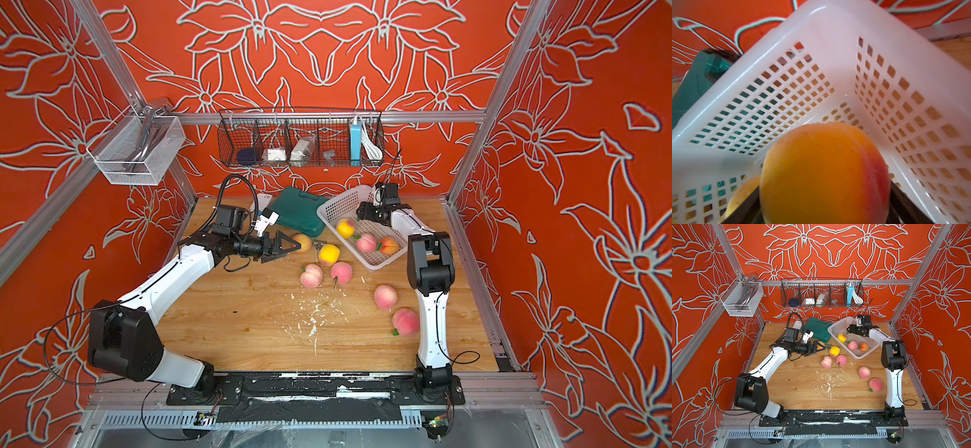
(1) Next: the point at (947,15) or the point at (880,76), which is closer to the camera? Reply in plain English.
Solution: Weighing the point at (947,15) against the point at (880,76) for camera distance, the nearer is the point at (880,76).
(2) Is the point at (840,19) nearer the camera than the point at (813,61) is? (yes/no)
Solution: Yes.
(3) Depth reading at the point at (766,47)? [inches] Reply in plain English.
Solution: The picture puts the point at (766,47) at a depth of 5.4 inches.
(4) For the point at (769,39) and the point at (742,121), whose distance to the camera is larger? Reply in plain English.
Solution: From the camera's viewpoint, the farther of the point at (769,39) and the point at (742,121) is the point at (742,121).
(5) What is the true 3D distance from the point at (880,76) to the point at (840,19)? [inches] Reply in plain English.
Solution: From the point at (880,76) to the point at (840,19) it is 2.6 inches.
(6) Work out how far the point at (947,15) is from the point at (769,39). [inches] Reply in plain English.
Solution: The point at (947,15) and the point at (769,39) sit about 10.6 inches from each other.
